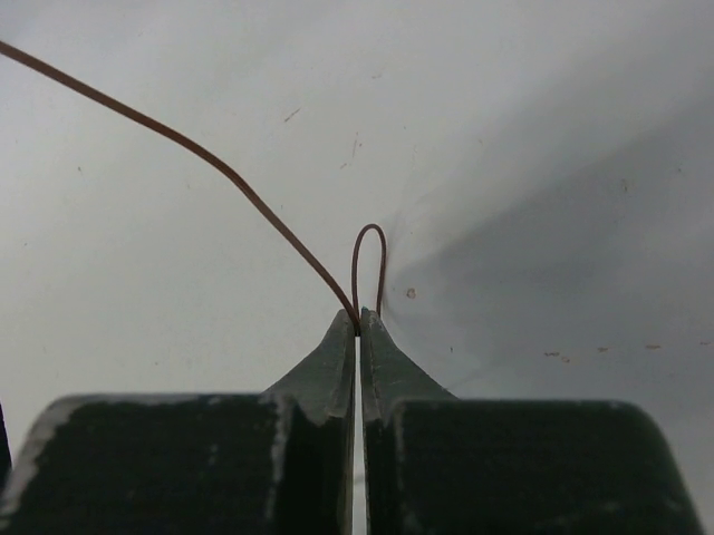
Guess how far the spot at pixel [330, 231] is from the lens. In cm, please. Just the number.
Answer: 19.4
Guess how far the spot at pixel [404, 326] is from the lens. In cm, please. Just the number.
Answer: 17.6
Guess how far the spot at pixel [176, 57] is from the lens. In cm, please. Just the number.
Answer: 24.5
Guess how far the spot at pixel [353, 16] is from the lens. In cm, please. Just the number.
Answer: 20.6
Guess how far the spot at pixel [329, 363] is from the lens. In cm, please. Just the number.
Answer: 9.6
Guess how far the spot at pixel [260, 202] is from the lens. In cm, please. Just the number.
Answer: 21.0
